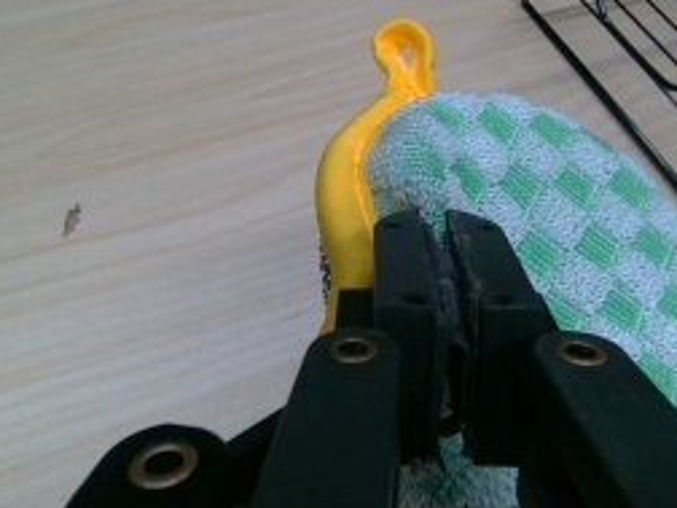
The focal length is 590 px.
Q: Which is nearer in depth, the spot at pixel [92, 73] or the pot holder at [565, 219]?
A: the pot holder at [565, 219]
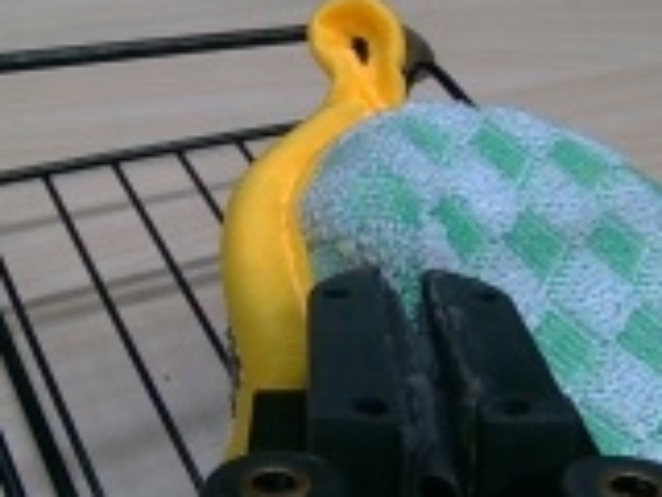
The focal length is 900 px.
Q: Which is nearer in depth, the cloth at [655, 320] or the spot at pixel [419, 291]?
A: the spot at pixel [419, 291]
